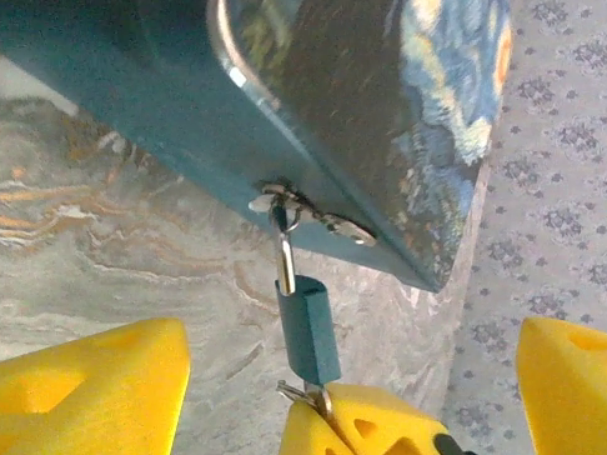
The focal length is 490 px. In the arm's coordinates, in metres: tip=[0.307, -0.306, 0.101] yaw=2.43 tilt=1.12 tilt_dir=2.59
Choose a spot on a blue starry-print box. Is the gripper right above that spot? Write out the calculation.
Blue starry-print box: at (284, 23)
Going straight down, the gripper lands at: (63, 251)
Error right in the picture ≈ -0.004 m
Error up in the picture ≈ 0.058 m
Picture right, in the arm's axes = (cos(yaw), sin(yaw)) = (cos(2.43), sin(2.43)) = (-0.757, 0.653)
Picture up, in the arm's axes = (-sin(yaw), cos(yaw)) = (-0.653, -0.757)
Move = error right × picture right + error up × picture up = -0.004 × (-0.757, 0.653) + 0.058 × (-0.653, -0.757) = (-0.035, -0.047) m
New position = tip + move = (0.307, -0.306) + (-0.035, -0.047) = (0.272, -0.353) m
Length of the move = √((-0.035)² + (-0.047)²) = 0.059 m
Lined up (within 0.02 m)? 0.059 ≥ 0.02, so no
